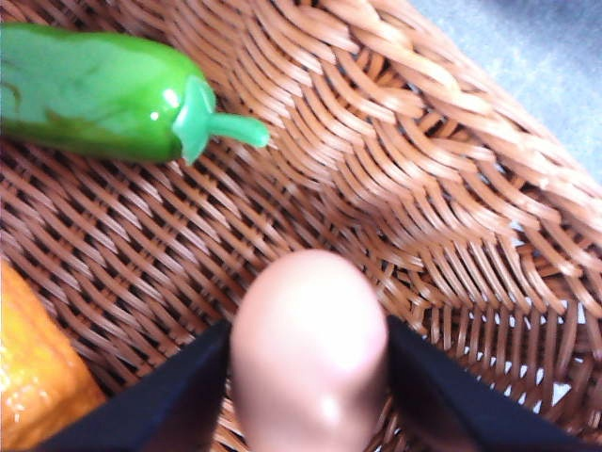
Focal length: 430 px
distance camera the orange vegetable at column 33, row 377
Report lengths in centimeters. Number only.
9.9
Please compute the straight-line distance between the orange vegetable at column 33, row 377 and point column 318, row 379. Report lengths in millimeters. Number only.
66
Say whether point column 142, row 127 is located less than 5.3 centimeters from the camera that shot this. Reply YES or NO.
NO.
